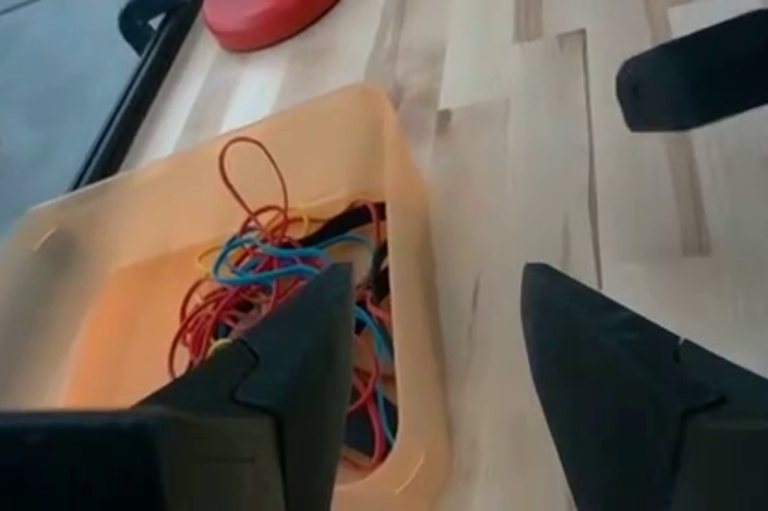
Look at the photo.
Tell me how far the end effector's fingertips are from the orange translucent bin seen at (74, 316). Around 34.8 centimetres.
